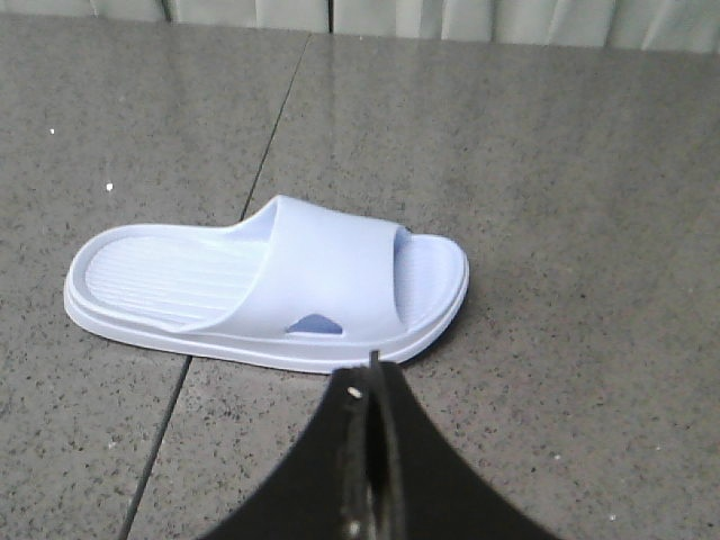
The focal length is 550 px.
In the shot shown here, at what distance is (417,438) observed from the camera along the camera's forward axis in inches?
3.29

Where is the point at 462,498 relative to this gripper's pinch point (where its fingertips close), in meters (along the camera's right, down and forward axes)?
(0.010, -0.002, -0.048)

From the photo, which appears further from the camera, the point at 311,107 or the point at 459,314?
the point at 311,107

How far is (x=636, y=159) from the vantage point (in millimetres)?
477

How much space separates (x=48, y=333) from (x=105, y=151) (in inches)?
7.68

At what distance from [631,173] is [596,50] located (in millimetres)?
251

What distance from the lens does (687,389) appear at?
0.311 meters

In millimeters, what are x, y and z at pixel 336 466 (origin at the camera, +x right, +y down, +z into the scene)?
(-3, 29, 77)

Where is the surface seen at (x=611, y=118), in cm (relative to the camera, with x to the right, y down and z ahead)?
(24.0, -13.0, 52.6)

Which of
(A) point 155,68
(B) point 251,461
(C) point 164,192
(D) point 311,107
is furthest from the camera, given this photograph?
(A) point 155,68

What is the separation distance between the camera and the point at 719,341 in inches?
13.22

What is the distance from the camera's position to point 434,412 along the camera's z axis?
297mm

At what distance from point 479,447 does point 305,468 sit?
0.228 m

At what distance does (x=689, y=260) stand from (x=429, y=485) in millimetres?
386

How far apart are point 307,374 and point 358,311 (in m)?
0.048

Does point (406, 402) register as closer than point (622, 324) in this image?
Yes

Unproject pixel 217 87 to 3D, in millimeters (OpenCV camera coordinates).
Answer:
(-139, -170, 557)

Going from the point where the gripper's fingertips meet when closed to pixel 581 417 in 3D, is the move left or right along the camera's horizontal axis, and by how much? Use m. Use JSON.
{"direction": "right", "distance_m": 0.116}

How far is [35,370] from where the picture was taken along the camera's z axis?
0.310 metres

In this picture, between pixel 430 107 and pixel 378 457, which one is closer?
pixel 378 457

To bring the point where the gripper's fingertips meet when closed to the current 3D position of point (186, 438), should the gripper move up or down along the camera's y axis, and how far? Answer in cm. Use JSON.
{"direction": "down", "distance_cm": 6.0}

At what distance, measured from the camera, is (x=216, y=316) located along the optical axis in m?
0.310

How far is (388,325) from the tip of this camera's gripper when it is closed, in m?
0.187

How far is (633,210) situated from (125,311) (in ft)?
1.199

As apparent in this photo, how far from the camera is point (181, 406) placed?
296 mm

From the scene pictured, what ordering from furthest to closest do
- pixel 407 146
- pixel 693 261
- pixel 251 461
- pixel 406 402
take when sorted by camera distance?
1. pixel 407 146
2. pixel 693 261
3. pixel 251 461
4. pixel 406 402

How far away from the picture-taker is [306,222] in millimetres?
320
